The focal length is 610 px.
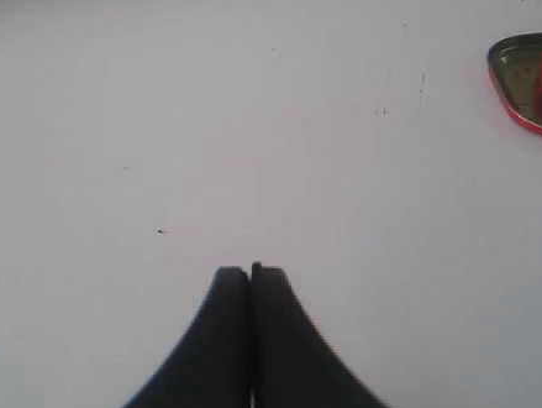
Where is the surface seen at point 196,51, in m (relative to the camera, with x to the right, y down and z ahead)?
(-0.049, -0.101, 0.392)

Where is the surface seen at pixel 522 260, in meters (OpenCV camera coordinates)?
(0.108, 0.023, 0.272)

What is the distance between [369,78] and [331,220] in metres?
0.114

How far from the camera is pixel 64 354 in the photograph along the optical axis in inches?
9.90

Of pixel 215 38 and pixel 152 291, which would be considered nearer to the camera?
pixel 152 291

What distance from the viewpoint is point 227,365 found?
0.084 m

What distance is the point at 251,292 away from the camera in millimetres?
104

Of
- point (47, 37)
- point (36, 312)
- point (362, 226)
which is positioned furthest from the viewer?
point (47, 37)

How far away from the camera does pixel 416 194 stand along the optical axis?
29.9cm

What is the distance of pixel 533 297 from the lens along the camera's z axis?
0.260 m

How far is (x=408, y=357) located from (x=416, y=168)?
10.4 cm

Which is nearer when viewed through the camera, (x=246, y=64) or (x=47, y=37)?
(x=246, y=64)

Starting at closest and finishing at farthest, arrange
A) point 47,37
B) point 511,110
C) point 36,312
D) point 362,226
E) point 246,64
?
1. point 36,312
2. point 362,226
3. point 511,110
4. point 246,64
5. point 47,37

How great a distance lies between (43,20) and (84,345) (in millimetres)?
278

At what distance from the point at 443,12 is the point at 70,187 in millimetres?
266

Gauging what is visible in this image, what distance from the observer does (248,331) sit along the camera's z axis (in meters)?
0.094

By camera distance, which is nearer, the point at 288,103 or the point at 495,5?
the point at 288,103

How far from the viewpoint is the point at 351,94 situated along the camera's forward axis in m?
0.353

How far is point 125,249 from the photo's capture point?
28.5 cm

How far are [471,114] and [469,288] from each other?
0.374 feet

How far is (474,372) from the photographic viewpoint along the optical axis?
0.239 metres

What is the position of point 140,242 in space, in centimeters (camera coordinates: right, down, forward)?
(-6.2, 1.8, 28.8)

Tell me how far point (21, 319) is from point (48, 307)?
0.012m
